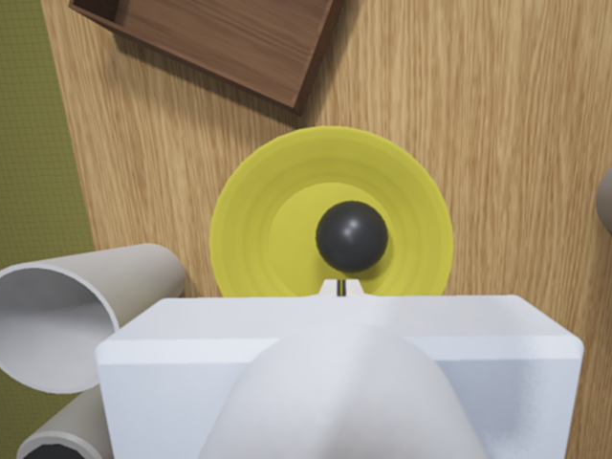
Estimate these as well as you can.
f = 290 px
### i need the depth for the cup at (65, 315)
About 9.7 in.

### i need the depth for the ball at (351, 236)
About 7.7 in.

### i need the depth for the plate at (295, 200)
About 10.0 in.

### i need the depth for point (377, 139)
About 8.4 in.

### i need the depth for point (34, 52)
About 46.1 in.

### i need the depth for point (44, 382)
About 8.3 in.

